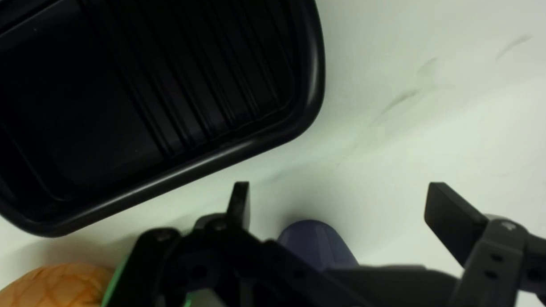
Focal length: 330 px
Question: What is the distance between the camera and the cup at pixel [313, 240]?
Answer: about 22 cm

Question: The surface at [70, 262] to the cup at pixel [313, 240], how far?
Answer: about 18 cm

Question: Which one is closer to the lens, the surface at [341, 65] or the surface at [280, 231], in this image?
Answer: the surface at [341, 65]

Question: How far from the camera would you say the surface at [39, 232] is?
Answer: about 23 cm

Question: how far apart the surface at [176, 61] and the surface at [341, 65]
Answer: about 11 cm

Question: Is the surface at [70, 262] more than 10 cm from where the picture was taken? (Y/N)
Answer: Y

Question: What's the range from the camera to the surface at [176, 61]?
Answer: about 22 cm

